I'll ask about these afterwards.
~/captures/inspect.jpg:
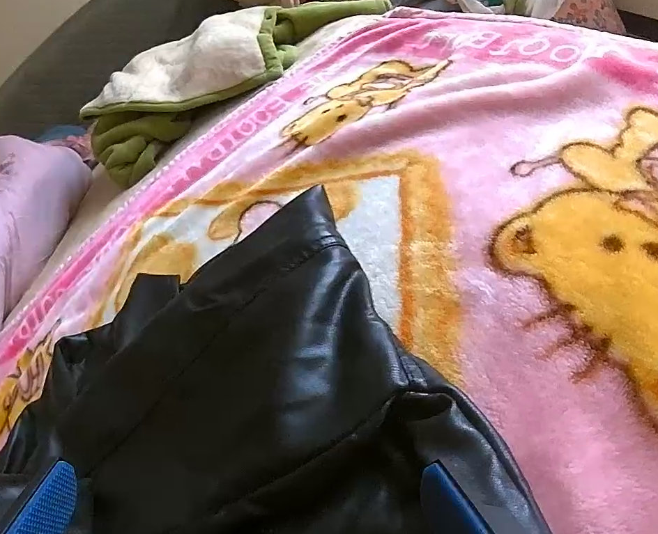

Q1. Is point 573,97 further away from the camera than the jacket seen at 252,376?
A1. yes

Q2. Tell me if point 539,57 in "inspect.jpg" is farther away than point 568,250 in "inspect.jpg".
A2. yes

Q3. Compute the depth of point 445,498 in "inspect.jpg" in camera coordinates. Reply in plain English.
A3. 93 mm, roughly.

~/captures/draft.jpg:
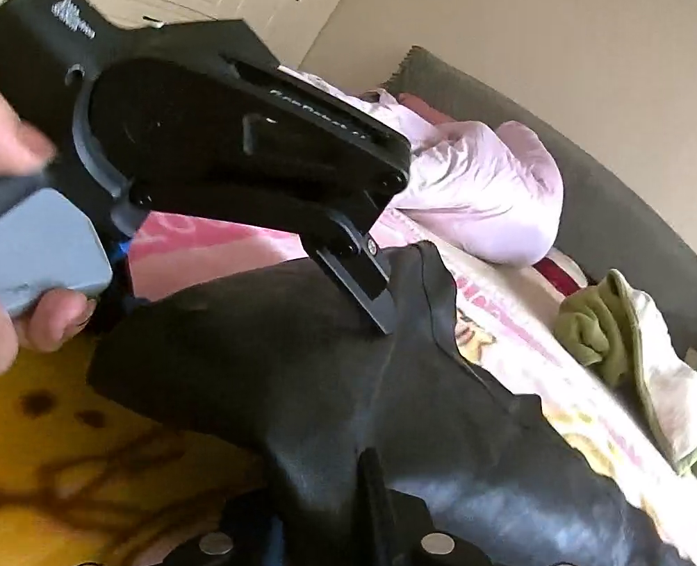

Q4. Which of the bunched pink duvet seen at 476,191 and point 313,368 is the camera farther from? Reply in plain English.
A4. The bunched pink duvet seen at 476,191 is further.

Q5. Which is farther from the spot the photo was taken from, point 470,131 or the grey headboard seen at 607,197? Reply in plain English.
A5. The grey headboard seen at 607,197 sits farther back.

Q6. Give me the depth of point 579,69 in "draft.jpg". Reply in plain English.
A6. Approximately 1846 mm.

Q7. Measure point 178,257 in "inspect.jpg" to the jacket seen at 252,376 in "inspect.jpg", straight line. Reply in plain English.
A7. Straight line: 261 mm.

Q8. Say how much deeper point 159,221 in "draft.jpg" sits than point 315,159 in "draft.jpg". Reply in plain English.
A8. Depth difference is 192 mm.

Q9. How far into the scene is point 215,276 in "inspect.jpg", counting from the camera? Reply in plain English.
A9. I'd say 274 mm.

